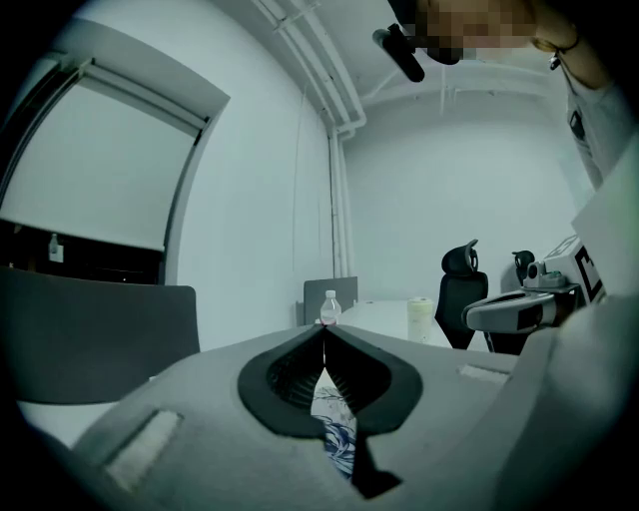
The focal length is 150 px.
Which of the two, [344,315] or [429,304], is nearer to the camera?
[429,304]

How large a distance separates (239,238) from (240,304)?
0.233 metres

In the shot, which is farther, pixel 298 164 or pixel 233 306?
pixel 298 164

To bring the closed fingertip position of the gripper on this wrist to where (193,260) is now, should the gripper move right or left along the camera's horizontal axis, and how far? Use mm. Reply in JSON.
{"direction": "left", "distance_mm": 356}

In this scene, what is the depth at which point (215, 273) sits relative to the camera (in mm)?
398

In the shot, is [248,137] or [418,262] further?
[418,262]

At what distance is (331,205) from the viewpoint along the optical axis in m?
1.332

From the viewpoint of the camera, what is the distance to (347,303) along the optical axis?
1.063 m

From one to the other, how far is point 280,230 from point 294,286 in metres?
0.296

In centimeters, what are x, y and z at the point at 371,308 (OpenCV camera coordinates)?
(37.8, 42.7, 106.1)

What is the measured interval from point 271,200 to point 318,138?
101.8cm

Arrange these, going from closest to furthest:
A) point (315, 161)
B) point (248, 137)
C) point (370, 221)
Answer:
point (248, 137) → point (315, 161) → point (370, 221)

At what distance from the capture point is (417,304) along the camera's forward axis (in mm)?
423

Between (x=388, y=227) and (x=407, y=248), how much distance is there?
26.9cm

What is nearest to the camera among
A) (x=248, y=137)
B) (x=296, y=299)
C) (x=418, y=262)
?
(x=248, y=137)

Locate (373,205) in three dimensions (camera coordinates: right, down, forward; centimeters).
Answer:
(53.5, -48.3, 145.8)

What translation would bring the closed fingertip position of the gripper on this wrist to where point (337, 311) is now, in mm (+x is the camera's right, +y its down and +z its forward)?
(44, 138, 350)

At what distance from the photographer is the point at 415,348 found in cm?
6.1

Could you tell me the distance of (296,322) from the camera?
2.402 feet

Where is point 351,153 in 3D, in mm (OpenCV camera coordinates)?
(374, -1222, 1644)

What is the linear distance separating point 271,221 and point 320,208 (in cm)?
57.2

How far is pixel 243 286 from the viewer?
1.599ft

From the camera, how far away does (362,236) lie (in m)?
1.454

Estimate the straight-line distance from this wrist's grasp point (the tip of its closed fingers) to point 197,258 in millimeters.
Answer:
427

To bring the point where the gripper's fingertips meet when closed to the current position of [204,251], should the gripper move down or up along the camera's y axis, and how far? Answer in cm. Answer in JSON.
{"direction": "up", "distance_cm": 5.7}

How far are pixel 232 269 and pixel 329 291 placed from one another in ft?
1.089

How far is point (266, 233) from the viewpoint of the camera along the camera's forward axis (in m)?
0.615
